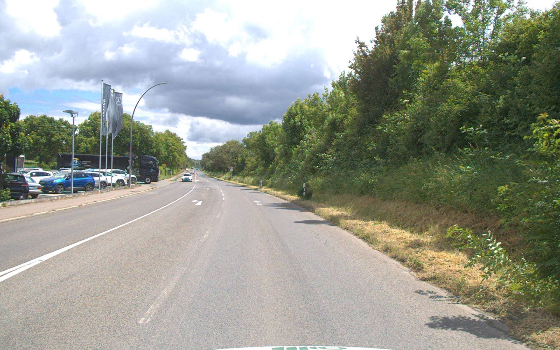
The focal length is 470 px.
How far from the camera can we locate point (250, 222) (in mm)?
14743

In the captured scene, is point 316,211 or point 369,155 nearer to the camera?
point 316,211

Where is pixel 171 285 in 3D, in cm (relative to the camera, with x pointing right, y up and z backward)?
(-155, -148, -647)

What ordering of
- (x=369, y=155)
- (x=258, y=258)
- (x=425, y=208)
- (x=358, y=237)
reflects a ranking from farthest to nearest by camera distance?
(x=369, y=155)
(x=425, y=208)
(x=358, y=237)
(x=258, y=258)

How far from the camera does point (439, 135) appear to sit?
14.5 meters

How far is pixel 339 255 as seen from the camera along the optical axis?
886cm

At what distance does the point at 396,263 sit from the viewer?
8.12 m

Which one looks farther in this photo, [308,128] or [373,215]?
[308,128]

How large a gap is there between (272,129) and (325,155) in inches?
1421

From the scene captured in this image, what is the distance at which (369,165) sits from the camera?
20.4 meters

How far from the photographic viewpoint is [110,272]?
718cm

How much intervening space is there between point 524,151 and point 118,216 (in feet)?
44.5

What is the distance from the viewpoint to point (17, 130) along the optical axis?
22.6 metres

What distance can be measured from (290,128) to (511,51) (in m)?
38.7

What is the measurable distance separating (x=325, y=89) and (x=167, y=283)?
38449 mm

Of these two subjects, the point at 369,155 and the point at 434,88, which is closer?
the point at 434,88

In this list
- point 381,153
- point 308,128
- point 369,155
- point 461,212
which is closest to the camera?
point 461,212

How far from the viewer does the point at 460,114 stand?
12627 millimetres

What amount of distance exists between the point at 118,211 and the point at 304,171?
58.9 feet

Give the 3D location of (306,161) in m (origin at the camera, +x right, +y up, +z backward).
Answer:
(1.66, 0.79, -35.21)

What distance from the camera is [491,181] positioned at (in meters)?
9.02

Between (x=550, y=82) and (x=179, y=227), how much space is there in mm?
9679

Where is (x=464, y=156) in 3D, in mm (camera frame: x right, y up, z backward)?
(4770, 394, -12492)
